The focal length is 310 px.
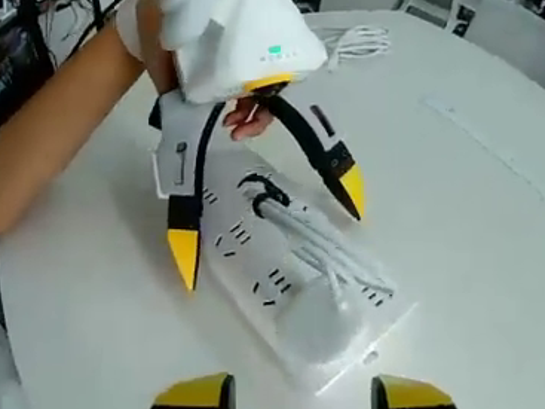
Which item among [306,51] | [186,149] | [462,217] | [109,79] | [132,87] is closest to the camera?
[306,51]

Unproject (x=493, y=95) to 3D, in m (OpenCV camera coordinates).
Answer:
(0.424, -0.232, 0.479)

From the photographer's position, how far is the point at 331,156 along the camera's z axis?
22.0 cm

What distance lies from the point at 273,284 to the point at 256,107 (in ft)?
0.426

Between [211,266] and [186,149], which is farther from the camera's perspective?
[211,266]

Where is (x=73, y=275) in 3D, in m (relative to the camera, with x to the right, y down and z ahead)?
(-0.173, 0.055, 0.225)

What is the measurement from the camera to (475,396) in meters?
0.159

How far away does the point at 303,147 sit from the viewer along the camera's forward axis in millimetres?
226

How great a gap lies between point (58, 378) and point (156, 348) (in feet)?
0.295

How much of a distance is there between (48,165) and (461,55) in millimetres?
841

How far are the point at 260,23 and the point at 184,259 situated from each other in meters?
0.150

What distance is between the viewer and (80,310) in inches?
8.08

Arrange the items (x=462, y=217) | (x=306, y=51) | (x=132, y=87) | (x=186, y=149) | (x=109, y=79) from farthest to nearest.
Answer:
(x=132, y=87) → (x=462, y=217) → (x=109, y=79) → (x=186, y=149) → (x=306, y=51)

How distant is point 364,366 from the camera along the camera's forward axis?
182mm

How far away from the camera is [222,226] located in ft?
0.732

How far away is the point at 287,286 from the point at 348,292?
0.125 feet

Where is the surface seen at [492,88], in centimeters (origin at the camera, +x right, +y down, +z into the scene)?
(44.7, -26.2, 50.6)

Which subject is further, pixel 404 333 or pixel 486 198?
pixel 486 198

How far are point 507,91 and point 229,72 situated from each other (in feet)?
2.235

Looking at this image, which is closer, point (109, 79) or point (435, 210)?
point (109, 79)

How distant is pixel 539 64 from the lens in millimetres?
719

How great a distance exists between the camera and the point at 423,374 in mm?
176

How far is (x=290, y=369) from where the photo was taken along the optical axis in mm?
169
